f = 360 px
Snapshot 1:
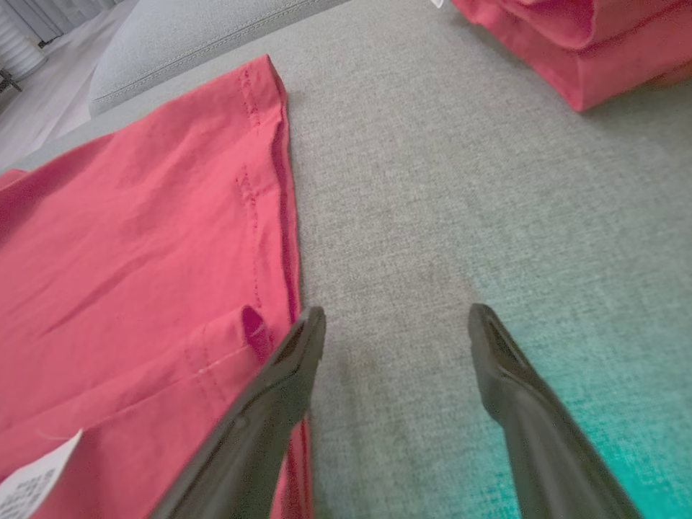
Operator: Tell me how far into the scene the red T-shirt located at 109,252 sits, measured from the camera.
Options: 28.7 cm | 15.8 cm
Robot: 15.8 cm
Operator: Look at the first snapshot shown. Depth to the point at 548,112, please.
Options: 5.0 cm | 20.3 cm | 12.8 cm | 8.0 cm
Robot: 12.8 cm
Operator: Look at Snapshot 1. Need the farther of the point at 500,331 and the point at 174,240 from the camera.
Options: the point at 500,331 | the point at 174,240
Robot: the point at 174,240
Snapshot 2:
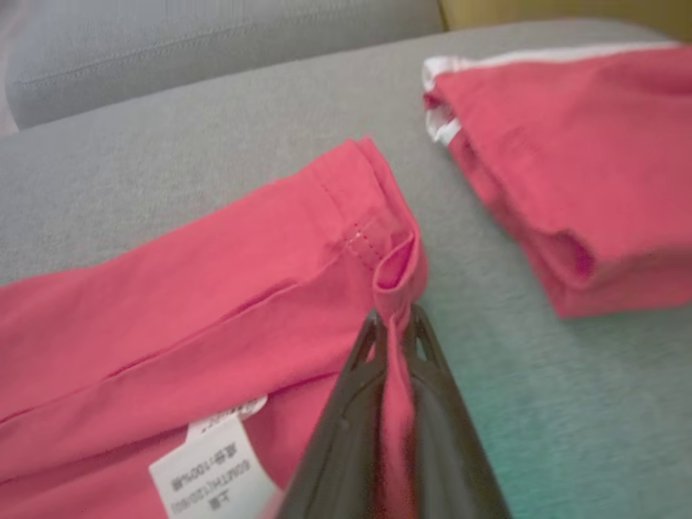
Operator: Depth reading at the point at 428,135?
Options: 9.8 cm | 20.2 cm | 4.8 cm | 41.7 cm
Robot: 20.2 cm
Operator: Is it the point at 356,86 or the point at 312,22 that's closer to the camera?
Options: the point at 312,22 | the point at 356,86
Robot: the point at 356,86
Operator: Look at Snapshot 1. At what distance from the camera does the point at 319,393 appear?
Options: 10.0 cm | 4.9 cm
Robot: 10.0 cm
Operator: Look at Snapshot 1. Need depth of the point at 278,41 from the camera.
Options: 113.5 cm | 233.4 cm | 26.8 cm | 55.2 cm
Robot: 26.8 cm
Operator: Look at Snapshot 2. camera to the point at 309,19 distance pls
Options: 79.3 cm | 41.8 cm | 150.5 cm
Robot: 41.8 cm
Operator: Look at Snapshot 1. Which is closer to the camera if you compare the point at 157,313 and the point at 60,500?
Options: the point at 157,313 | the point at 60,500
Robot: the point at 60,500
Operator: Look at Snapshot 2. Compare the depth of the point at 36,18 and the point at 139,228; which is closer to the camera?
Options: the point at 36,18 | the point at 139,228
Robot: the point at 139,228
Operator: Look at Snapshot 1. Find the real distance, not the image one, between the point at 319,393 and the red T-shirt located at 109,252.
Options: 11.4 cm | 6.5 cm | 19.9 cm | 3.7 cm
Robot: 11.4 cm
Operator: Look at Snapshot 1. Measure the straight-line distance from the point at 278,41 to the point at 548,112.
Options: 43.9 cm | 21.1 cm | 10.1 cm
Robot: 21.1 cm
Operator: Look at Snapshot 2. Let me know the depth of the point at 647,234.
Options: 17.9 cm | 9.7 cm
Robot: 9.7 cm
